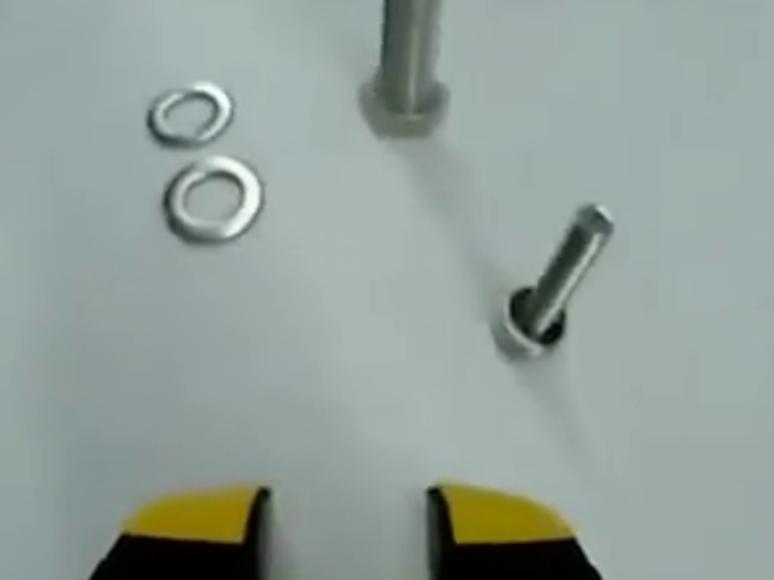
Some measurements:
the small washer at x=190, y=227 breadth ... 1.4 inches
